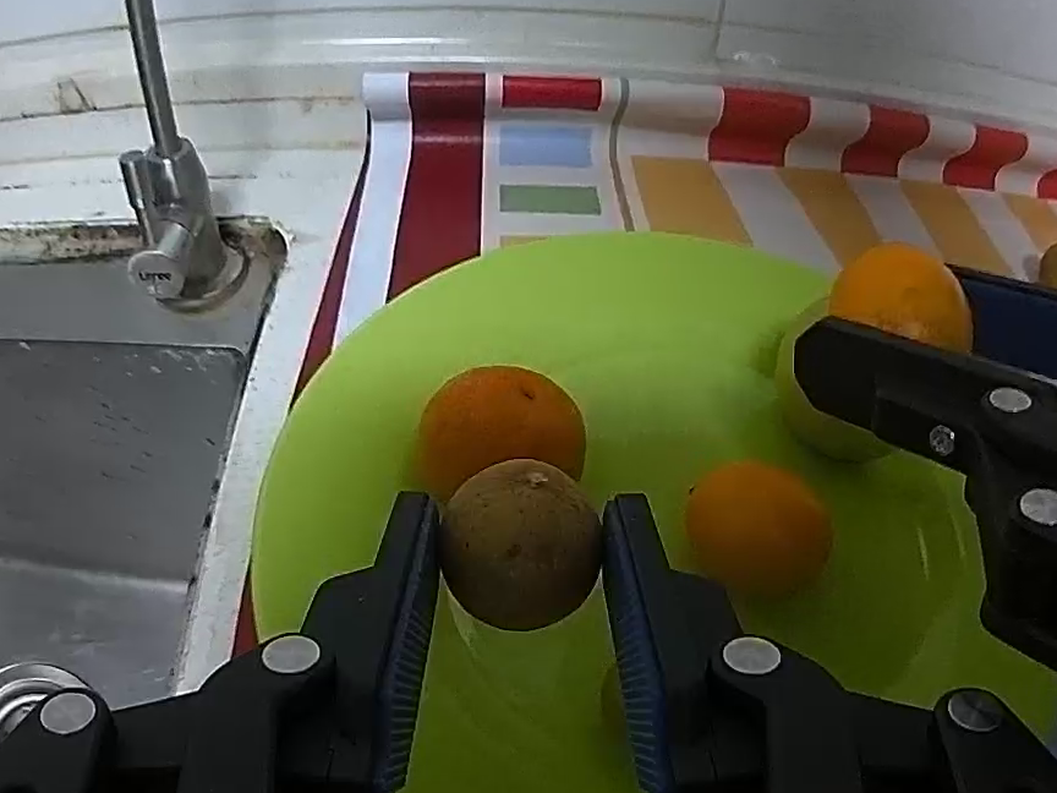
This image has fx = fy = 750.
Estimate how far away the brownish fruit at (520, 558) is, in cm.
11.9
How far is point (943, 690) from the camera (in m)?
0.150
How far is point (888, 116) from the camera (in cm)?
31.4
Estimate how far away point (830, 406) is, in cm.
13.2
